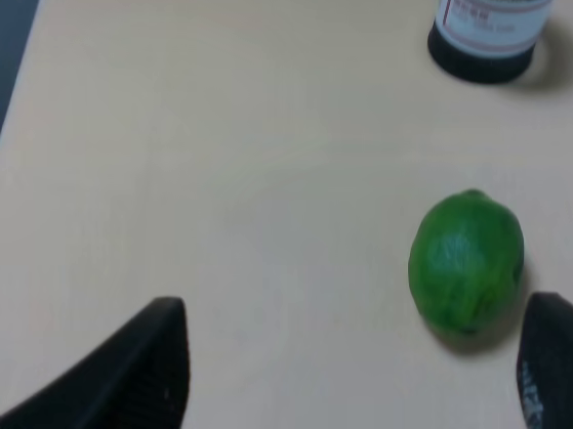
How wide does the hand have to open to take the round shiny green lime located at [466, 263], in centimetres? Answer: 5.9
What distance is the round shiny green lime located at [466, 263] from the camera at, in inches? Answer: 12.4
